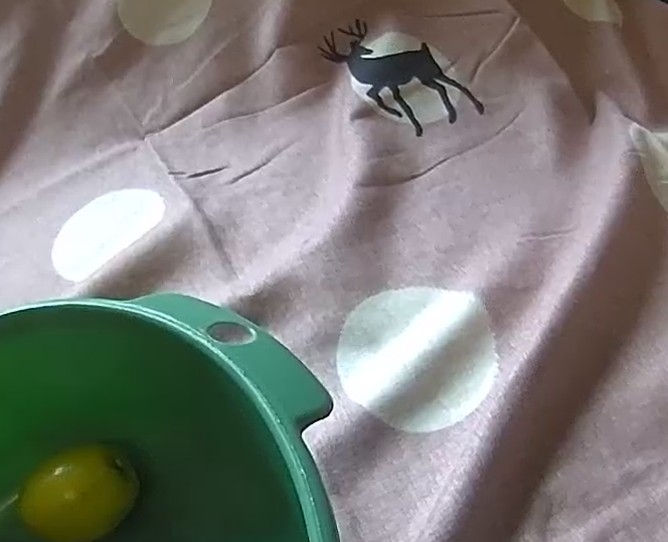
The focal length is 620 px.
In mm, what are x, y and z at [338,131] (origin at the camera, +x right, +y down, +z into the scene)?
(5, -80, 348)

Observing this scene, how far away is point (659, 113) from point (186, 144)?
0.989 feet

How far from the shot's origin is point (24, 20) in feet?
1.339

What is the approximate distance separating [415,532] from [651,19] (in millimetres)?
397

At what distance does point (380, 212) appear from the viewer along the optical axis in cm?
30.1

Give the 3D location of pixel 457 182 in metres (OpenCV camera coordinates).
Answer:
(0.065, -0.048, 0.319)

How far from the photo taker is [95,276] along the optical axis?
0.297 m

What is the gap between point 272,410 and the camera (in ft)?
0.455

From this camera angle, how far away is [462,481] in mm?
193

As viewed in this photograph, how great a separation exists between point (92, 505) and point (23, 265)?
0.184 m

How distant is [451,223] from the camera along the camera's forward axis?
29.7 cm

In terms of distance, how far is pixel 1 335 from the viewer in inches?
7.17

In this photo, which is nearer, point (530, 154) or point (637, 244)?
point (637, 244)

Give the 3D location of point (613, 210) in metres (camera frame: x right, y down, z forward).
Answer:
(0.129, -0.034, 0.267)

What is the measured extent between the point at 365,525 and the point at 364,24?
0.312 meters

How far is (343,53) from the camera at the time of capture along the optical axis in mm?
386

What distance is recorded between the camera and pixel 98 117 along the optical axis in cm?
39.5

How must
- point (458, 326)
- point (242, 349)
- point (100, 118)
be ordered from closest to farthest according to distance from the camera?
point (242, 349) < point (458, 326) < point (100, 118)

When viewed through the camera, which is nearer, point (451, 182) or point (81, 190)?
point (451, 182)

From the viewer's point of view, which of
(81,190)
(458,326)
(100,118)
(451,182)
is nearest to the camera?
(458,326)

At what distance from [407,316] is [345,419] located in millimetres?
55

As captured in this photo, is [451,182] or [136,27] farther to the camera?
[136,27]

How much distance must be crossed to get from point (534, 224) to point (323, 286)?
0.360 ft
